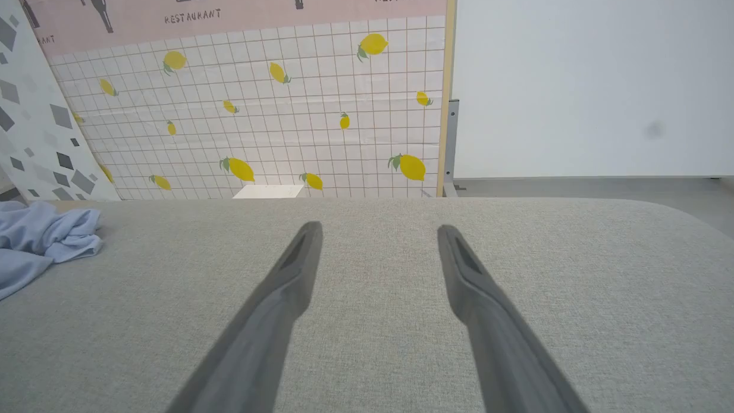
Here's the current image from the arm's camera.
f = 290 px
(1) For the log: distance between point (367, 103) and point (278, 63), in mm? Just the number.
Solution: 255
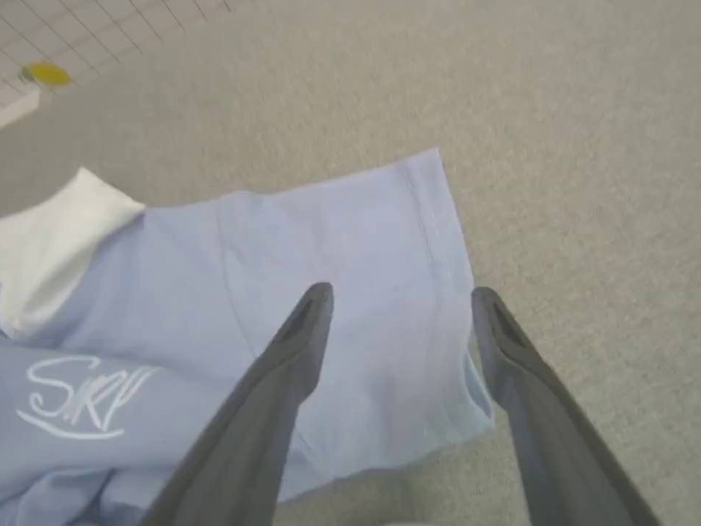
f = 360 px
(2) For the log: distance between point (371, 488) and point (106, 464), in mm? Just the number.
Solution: 112
